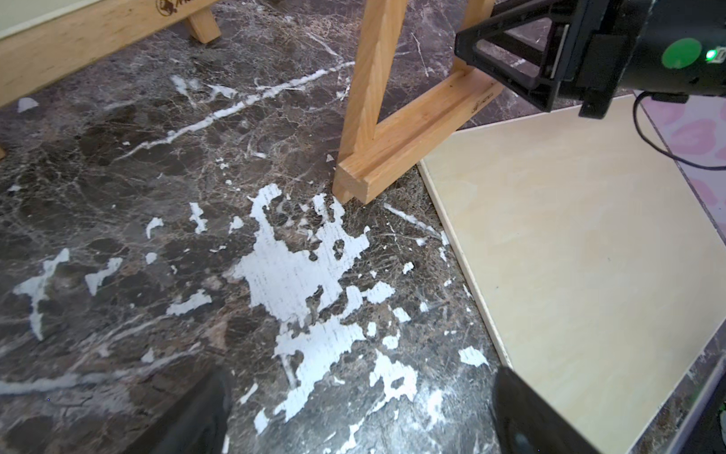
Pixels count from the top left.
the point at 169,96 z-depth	20.9 centimetres
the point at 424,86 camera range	31.0 centimetres
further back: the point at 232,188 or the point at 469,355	The point at 469,355
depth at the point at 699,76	17.0 centimetres
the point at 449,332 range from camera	24.1 centimetres
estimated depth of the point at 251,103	23.2 centimetres
